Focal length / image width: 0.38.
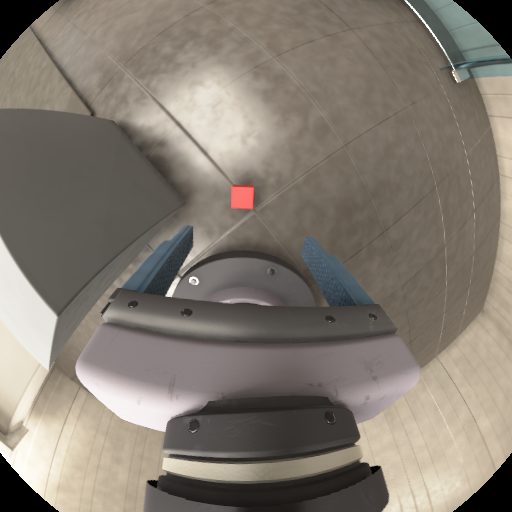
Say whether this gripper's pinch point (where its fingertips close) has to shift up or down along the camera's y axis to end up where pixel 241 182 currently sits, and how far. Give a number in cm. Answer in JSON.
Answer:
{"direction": "up", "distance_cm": 16.4}

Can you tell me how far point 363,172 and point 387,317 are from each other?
509 millimetres

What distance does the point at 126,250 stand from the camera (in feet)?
0.731

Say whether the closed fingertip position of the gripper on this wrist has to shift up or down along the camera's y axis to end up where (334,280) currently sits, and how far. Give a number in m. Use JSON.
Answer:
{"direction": "down", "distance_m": 0.034}

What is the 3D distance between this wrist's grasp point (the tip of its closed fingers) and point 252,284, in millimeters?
338

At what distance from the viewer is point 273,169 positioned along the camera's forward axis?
442 mm

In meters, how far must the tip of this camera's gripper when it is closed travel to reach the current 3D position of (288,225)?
0.323

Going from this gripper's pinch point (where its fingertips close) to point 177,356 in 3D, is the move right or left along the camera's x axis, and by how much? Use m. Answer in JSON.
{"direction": "left", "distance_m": 0.016}

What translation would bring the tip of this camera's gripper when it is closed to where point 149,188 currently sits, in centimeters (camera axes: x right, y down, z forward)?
(-21.0, -12.1, 13.2)

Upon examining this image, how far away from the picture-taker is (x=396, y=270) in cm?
60.1

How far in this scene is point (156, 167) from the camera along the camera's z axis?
41.8 cm

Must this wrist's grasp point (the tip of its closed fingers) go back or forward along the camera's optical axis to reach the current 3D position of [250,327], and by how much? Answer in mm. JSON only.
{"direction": "back", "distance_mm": 140}

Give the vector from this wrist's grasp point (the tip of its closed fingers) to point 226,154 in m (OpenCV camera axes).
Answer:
(-0.063, -0.227, 0.212)

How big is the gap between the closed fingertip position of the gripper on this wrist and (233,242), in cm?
32.1

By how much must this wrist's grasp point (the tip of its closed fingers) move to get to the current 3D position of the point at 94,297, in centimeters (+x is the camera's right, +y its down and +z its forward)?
(-27.2, 8.8, 4.2)

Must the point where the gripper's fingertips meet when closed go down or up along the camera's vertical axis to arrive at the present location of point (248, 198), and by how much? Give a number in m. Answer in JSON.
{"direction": "up", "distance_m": 0.113}

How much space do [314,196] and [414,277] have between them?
0.591 m

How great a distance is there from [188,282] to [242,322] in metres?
0.489

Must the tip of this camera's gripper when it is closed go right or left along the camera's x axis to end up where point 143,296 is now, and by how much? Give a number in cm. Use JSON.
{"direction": "left", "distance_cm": 4.1}

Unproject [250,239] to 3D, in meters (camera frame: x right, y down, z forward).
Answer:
(-0.015, -0.044, 0.522)
